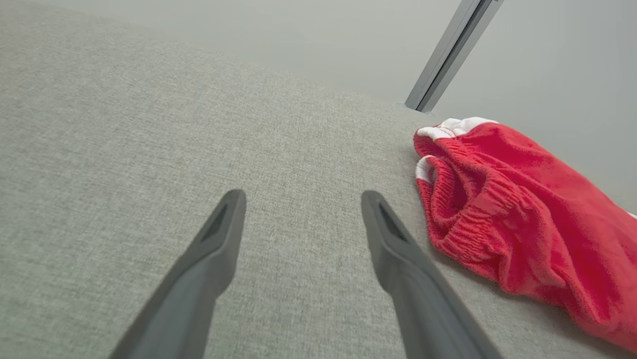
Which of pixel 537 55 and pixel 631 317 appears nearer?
pixel 631 317

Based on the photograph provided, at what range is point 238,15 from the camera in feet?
1.850

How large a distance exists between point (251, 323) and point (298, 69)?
0.570 m

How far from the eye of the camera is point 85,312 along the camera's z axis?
114 mm

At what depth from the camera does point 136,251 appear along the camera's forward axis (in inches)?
5.33

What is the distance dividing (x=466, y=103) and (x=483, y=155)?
509 mm

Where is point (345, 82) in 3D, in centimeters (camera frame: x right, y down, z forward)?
(5.4, -19.8, 62.6)

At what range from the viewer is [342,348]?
0.432ft

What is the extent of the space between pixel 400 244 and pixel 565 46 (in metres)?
0.693

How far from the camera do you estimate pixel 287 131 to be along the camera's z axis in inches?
9.20

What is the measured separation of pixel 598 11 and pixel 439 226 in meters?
0.611

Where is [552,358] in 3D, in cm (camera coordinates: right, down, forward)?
(12.3, 9.4, 15.8)

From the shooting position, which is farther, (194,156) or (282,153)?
(282,153)

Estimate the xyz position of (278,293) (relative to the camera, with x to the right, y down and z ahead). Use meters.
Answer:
(-0.018, 0.052, 0.140)

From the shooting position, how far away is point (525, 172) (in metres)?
0.194

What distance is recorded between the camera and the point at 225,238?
82mm

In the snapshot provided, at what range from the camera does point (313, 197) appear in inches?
7.42

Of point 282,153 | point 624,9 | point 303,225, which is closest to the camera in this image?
point 303,225

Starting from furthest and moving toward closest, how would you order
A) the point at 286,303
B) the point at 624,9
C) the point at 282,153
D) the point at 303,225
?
the point at 624,9, the point at 282,153, the point at 303,225, the point at 286,303

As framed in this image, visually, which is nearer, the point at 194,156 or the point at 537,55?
the point at 194,156

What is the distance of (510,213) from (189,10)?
0.631 m

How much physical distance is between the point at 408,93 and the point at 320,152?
1.570 feet

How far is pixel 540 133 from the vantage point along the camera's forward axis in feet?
2.188
